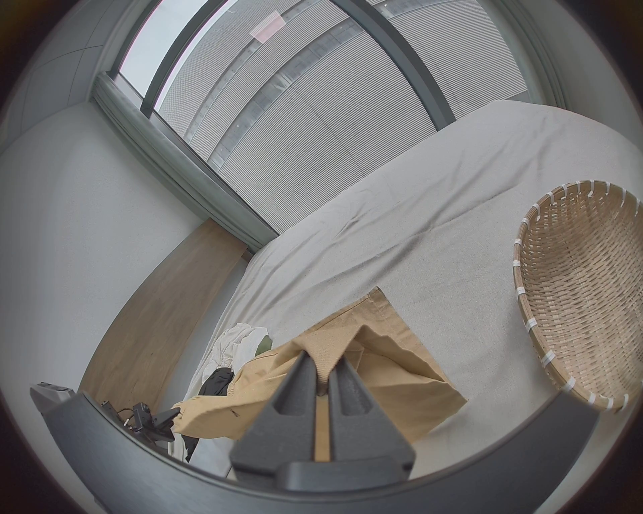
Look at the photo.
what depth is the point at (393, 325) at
It's roughly 256 mm from the lens.
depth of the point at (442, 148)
I'd estimate 519 mm.
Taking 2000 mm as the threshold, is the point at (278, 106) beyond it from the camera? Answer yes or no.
No.
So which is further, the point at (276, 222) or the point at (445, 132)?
The point at (276, 222), it's more distant.
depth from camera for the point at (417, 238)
About 342 mm from the camera.
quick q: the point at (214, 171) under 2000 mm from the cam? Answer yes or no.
Yes.
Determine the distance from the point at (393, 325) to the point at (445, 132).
roughly 909 mm
